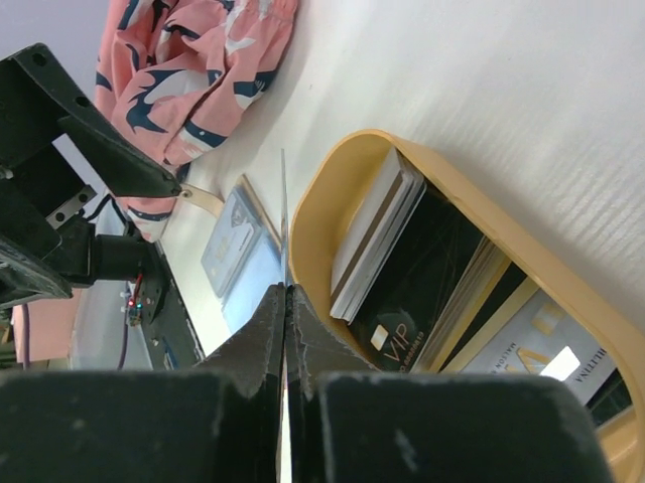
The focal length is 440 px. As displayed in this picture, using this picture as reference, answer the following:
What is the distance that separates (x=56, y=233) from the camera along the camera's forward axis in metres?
0.257

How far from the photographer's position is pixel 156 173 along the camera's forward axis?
0.786ft

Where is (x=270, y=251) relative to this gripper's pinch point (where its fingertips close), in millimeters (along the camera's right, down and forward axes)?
(-29, -10, 194)

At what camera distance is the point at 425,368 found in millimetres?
205

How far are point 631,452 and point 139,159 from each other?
0.251m

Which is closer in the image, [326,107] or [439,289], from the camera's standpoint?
[439,289]

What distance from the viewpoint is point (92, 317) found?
0.827 meters

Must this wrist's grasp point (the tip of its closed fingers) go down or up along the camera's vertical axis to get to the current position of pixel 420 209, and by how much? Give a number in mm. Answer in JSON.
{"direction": "up", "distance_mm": 32}

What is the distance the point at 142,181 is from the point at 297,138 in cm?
13.3

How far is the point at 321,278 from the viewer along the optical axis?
264 millimetres

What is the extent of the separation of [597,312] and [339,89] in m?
0.217

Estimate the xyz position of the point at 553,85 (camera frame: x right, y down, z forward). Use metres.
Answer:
(0.101, -0.068, 0.197)

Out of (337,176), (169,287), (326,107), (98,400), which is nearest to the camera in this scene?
(98,400)

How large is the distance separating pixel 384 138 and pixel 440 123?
47 mm

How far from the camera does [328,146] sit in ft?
1.024

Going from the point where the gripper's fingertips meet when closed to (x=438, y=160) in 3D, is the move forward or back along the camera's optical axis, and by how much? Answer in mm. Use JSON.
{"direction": "forward", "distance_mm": 66}

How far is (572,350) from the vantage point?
0.554 feet

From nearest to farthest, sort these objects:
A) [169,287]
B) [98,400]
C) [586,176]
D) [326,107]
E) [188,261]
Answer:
[98,400] < [586,176] < [326,107] < [188,261] < [169,287]

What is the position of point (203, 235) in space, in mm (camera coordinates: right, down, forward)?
(-130, -6, 465)

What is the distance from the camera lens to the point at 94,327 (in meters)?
0.811

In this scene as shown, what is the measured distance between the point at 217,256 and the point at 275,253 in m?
0.095

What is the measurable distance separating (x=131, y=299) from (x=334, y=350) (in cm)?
58.5

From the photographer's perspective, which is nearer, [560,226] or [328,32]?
[560,226]

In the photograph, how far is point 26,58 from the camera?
235 mm

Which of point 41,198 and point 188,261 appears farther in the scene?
point 188,261

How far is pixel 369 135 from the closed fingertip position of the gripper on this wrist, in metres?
0.110

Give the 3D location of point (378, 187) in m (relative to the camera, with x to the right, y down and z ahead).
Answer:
(0.028, -0.027, 0.225)
